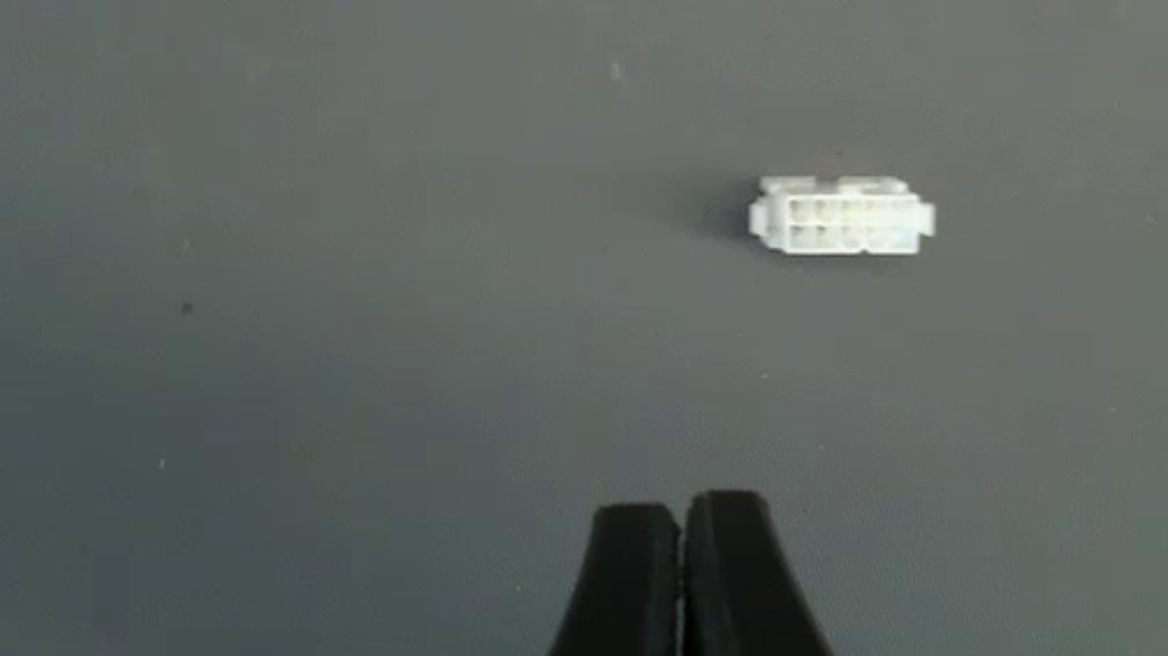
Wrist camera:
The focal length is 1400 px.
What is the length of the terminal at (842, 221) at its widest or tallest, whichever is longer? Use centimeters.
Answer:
3.2 centimeters.
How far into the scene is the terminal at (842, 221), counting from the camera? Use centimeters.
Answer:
23.7 centimeters.
